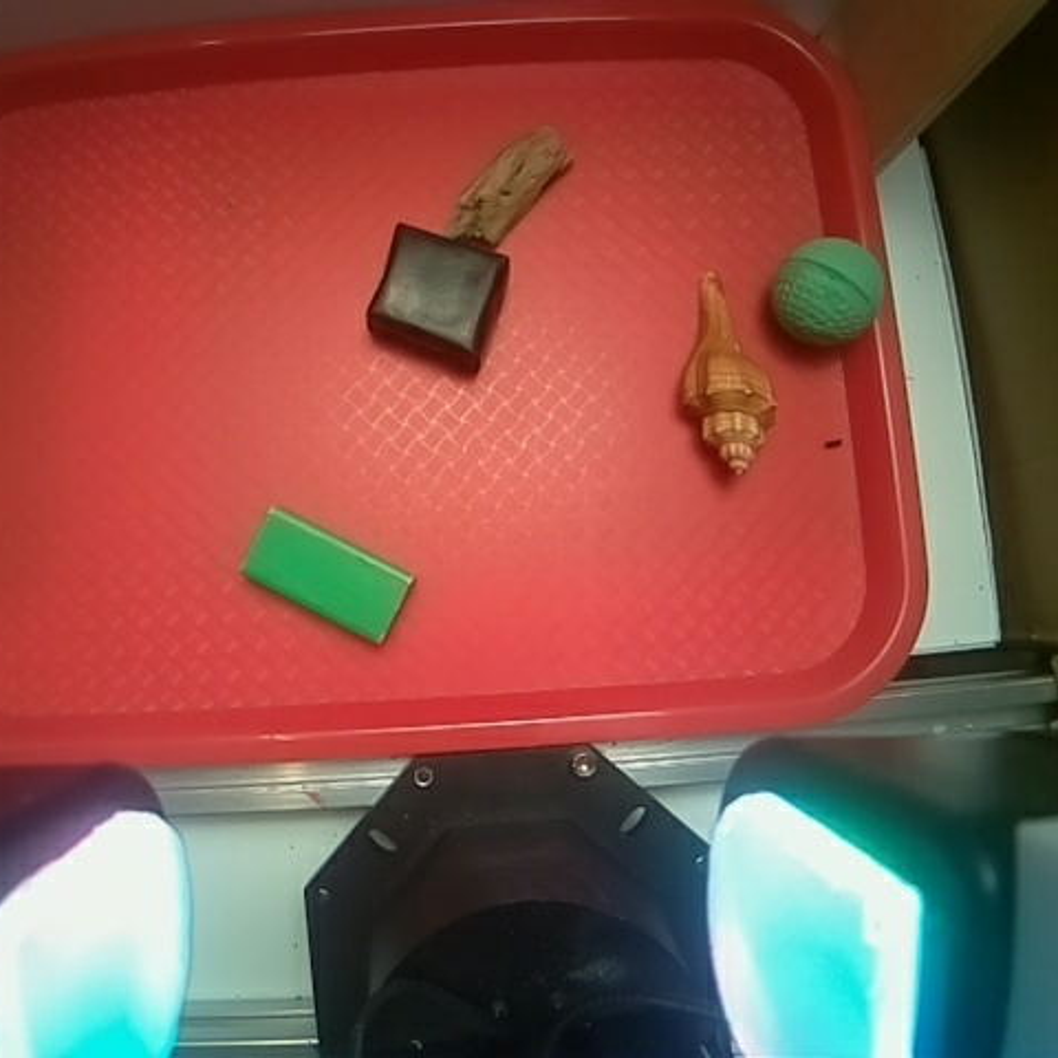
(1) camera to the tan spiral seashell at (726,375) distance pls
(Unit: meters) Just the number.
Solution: 0.270
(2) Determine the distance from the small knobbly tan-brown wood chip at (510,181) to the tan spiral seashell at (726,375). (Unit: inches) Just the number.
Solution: 4.6
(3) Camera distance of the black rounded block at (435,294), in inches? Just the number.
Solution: 11.1
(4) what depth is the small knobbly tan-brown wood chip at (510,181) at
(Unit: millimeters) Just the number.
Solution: 291
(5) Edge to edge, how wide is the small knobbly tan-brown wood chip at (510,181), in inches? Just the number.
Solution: 0.9
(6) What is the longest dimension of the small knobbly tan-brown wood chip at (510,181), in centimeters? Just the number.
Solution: 5.6
